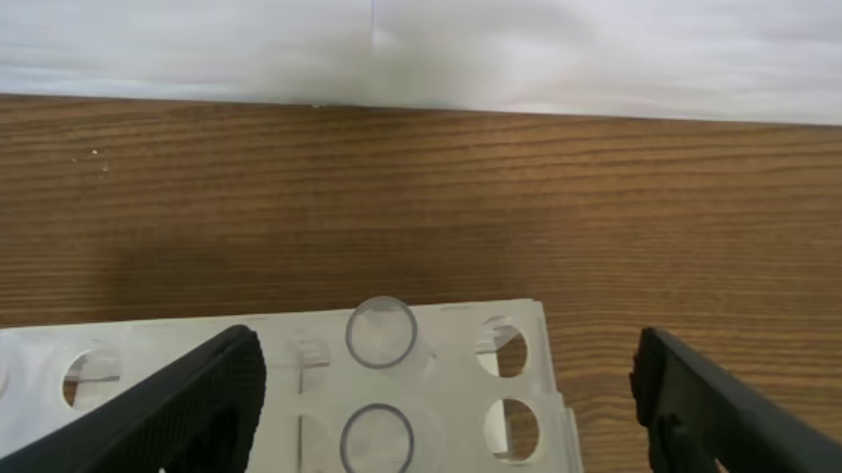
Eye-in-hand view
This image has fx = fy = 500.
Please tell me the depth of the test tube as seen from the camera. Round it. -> 6 inches
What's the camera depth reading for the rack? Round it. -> 6 inches
